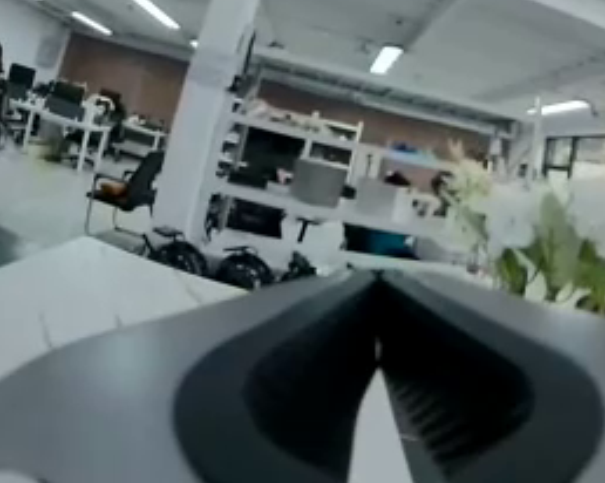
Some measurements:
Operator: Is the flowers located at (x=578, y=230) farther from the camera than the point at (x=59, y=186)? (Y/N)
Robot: N.
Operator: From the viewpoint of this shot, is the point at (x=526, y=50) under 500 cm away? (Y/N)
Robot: Y.
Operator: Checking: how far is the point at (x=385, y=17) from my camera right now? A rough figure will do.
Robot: 321 cm.
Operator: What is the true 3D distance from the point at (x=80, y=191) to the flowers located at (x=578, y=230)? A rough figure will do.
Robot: 553 cm.
